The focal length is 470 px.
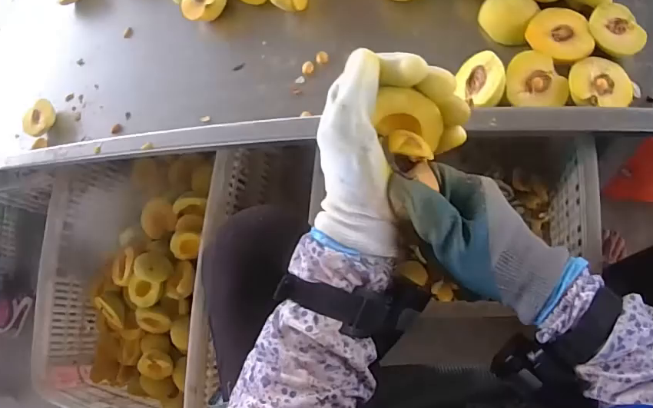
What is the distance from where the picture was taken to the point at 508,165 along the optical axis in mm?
740

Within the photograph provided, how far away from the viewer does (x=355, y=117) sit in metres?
0.289

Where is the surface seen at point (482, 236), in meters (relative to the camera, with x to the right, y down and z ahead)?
(0.102, 0.021, 0.298)

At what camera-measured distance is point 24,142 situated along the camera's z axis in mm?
599

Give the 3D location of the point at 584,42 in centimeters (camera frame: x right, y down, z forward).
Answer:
(23.6, -15.1, 37.2)

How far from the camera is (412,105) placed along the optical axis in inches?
11.97

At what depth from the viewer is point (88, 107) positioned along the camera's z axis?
572mm

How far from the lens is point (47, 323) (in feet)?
2.235

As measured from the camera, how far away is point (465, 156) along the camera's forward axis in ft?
2.374

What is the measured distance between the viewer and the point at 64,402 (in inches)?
24.20

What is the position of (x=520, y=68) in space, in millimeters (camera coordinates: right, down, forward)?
(169, -120, 378)

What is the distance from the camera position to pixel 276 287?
33.8cm
